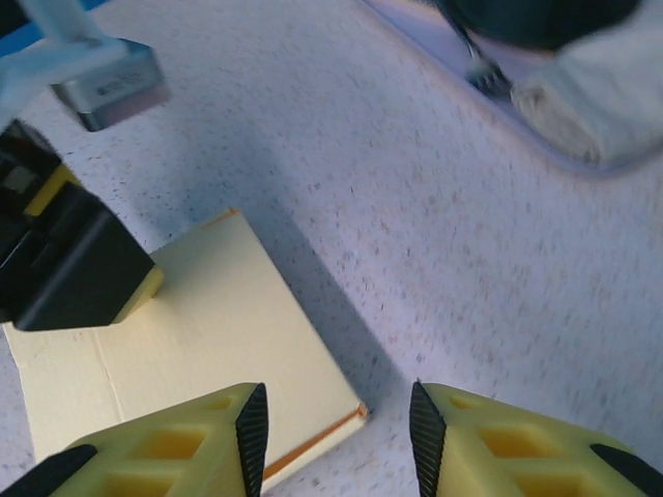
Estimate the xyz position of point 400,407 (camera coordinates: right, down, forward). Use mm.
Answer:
(39, 89, 231)

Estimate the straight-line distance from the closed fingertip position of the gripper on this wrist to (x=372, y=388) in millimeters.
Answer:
154

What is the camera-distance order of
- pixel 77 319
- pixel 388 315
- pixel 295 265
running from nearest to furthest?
1. pixel 77 319
2. pixel 388 315
3. pixel 295 265

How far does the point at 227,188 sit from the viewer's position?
1.057ft

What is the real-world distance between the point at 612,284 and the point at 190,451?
25.4cm

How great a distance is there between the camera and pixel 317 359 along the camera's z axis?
210 millimetres

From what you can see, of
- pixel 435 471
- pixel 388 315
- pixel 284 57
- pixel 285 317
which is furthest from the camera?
pixel 284 57

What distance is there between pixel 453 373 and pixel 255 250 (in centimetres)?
13.6

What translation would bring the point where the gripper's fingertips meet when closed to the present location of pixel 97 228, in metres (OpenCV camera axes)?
(-0.100, -0.045, 0.076)

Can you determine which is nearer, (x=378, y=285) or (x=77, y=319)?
(x=77, y=319)

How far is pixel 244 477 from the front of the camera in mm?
74

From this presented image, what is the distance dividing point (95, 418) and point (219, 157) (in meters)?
0.212

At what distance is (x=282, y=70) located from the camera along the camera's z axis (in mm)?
369

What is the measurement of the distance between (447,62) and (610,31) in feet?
0.367

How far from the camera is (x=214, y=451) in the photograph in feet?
0.198

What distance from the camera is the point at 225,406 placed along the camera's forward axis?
3.03 inches

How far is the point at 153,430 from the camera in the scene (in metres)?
0.068

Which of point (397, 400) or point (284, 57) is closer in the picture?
point (397, 400)

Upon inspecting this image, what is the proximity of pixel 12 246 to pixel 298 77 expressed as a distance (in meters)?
0.274

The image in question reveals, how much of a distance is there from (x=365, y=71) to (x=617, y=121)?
0.194 metres

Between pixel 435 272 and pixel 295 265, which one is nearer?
pixel 435 272

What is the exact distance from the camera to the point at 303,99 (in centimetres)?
34.8

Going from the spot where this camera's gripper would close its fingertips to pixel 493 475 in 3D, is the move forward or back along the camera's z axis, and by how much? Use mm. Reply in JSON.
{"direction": "back", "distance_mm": 39}

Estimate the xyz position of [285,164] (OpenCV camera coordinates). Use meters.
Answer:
(-0.038, -0.070, 0.322)

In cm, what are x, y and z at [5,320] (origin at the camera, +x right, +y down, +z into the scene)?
(-13.0, 2.7, 16.0)

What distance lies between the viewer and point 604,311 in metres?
0.232

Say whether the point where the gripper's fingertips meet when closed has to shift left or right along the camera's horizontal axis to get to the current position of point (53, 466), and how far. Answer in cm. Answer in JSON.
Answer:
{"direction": "left", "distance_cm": 4.1}
